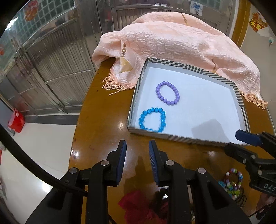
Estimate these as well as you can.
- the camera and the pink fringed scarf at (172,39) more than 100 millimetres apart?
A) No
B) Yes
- B
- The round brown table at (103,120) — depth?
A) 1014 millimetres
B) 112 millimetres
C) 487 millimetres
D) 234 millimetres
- D
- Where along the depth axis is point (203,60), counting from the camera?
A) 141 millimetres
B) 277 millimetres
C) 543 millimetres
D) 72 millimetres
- B
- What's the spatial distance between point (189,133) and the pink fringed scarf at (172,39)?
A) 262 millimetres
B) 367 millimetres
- A
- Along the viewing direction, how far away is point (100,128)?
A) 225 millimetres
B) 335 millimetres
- A
